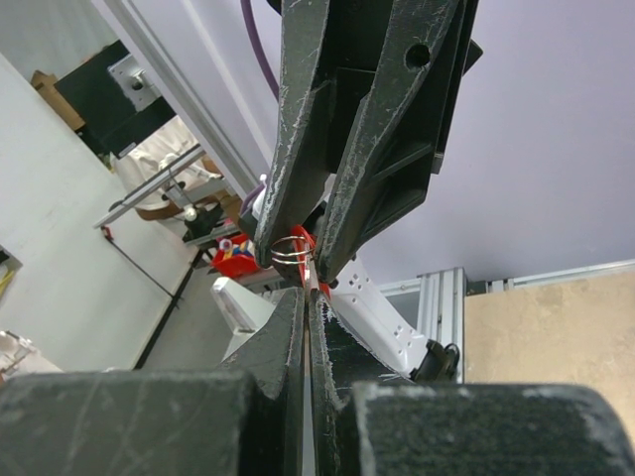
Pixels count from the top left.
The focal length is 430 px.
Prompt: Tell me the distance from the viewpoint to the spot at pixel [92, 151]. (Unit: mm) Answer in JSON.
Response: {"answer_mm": 2812}

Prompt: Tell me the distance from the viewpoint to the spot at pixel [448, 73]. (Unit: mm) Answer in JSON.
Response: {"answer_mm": 166}

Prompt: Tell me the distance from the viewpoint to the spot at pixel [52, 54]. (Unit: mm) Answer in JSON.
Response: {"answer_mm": 2585}

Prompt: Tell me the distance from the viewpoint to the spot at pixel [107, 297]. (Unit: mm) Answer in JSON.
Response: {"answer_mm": 2656}

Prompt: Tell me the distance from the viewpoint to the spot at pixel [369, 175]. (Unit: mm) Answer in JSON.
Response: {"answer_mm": 147}

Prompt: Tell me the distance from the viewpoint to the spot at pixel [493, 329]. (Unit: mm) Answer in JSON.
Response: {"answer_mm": 770}

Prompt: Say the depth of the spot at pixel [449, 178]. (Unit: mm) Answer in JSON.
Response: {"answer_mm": 778}

